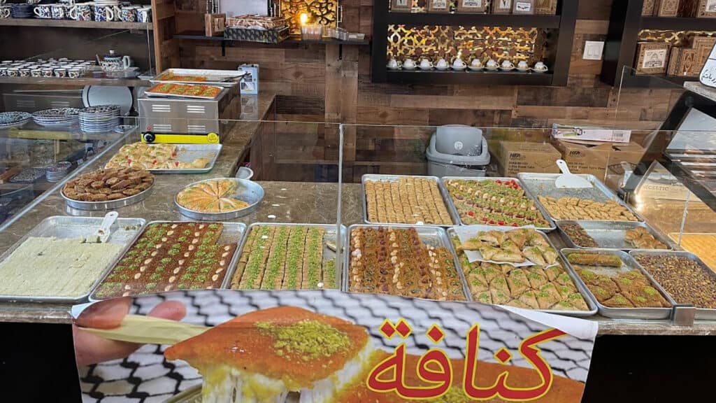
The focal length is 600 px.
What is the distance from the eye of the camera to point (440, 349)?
1.96 metres

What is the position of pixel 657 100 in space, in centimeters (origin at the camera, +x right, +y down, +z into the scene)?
(166, -56, 333)

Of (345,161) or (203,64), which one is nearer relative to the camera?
(345,161)

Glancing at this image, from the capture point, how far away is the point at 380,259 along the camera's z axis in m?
2.19

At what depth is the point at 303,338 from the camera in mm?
1940

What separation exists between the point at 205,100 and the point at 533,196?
1.89 meters

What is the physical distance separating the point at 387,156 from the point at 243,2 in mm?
2550

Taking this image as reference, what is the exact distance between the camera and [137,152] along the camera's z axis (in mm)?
3014

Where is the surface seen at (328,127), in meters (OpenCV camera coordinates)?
(-0.13, -0.33, 2.66)

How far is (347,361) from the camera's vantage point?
76.8 inches

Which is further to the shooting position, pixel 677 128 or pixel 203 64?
pixel 203 64

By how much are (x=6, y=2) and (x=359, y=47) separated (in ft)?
8.93

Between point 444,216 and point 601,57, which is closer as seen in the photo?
point 444,216

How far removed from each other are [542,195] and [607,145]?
1.64 ft

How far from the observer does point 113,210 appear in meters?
2.45

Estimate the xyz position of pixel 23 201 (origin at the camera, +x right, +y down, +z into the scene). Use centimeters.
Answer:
(-139, 0, 249)

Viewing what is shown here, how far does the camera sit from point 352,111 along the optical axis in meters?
5.16

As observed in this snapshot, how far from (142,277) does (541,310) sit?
1326mm

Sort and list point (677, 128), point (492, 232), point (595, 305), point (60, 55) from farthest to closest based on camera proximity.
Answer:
point (60, 55) → point (677, 128) → point (492, 232) → point (595, 305)

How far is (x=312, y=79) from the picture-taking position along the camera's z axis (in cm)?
508

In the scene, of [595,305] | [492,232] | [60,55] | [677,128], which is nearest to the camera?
[595,305]

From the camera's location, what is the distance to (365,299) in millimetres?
1971

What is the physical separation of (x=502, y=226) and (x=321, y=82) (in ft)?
9.75
